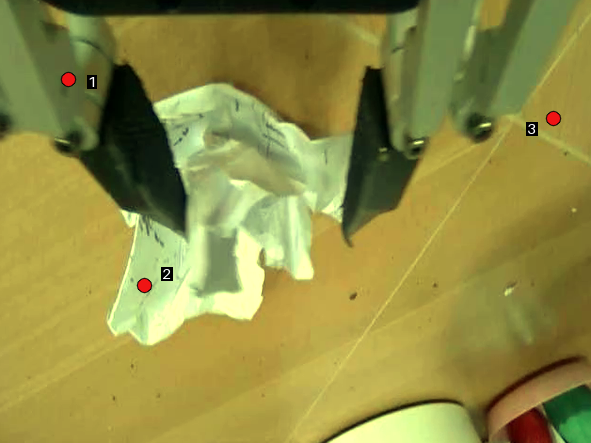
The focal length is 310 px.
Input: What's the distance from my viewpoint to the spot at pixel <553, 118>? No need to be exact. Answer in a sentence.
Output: The estimated depth of the spot at pixel <553, 118> from the camera is 220 mm.
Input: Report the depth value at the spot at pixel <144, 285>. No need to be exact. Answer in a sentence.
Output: The z-distance from the camera to the spot at pixel <144, 285> is 158 mm.
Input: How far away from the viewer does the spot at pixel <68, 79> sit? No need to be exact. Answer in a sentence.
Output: In this image, the depth of the spot at pixel <68, 79> is roughly 73 mm.
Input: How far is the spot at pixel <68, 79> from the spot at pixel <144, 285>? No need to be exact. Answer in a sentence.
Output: Between the spot at pixel <68, 79> and the spot at pixel <144, 285>, the distance is 102 mm.
